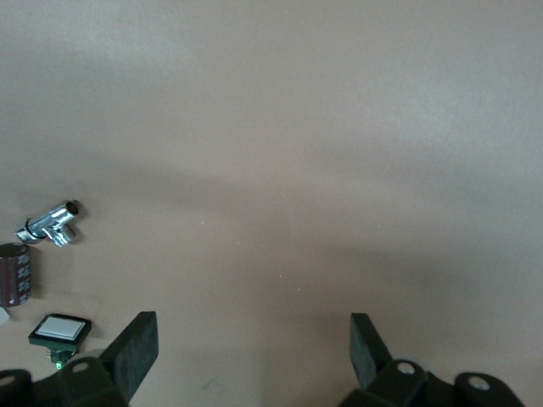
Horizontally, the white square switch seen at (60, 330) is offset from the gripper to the left.
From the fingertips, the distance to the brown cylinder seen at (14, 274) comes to thirty centimetres.
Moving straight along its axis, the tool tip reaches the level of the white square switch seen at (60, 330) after eighteen centimetres.
